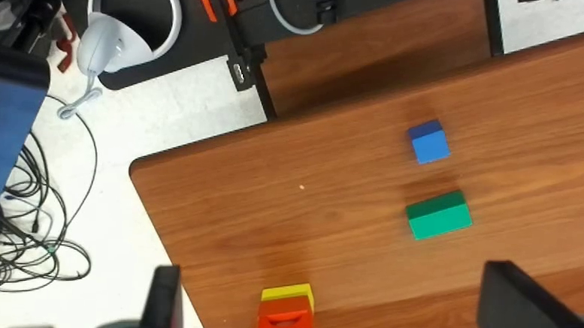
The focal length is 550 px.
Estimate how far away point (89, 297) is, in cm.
185.5
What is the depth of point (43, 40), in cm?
67.0
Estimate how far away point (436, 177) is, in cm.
60.0
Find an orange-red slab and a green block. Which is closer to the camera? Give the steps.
Orange-red slab: pixel (278, 305), depth ≈ 69.2 cm
Green block: pixel (440, 218), depth ≈ 59.0 cm
Comparison: 59.0 < 69.2
Closer: green block
